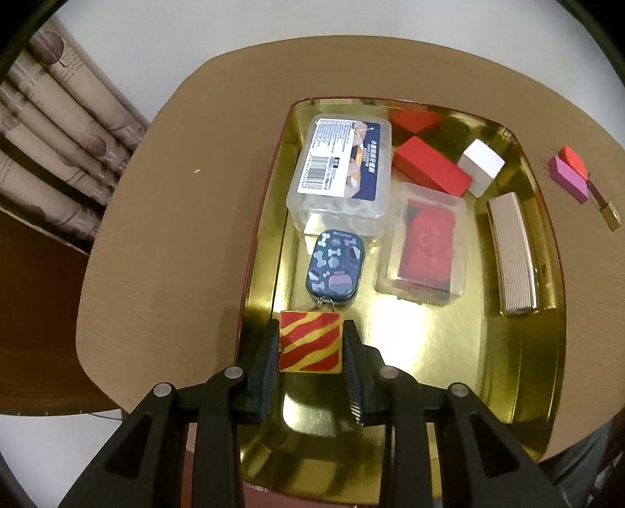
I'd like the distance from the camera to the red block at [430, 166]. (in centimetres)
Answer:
about 15.0 cm
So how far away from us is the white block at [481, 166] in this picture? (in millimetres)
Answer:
about 132 mm
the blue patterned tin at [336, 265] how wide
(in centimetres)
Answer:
about 2.9 cm
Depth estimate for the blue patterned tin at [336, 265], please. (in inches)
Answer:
about 5.1 in
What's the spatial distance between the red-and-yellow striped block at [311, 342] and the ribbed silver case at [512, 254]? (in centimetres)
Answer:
about 13.7 cm
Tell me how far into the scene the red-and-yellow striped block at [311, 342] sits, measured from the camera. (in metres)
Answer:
about 0.109 m
